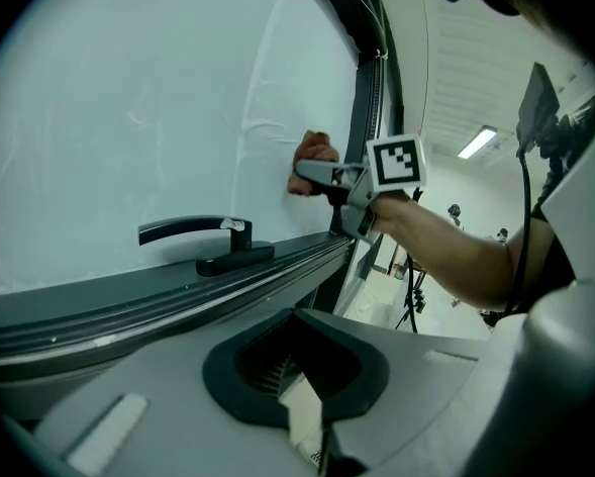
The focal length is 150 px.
**The surface at [294, 141] and the surface at [371, 253]: which one is nearer to the camera? Reply in plain English.**
I'd say the surface at [294, 141].

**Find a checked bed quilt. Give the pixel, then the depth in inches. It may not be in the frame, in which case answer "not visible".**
not visible

**At which pixel can you see the cloth, and how far away, in inches? It may not be in the frame, in which case answer "not visible".**
[315, 151], 9.1 inches

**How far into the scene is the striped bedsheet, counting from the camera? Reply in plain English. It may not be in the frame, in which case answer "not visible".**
not visible

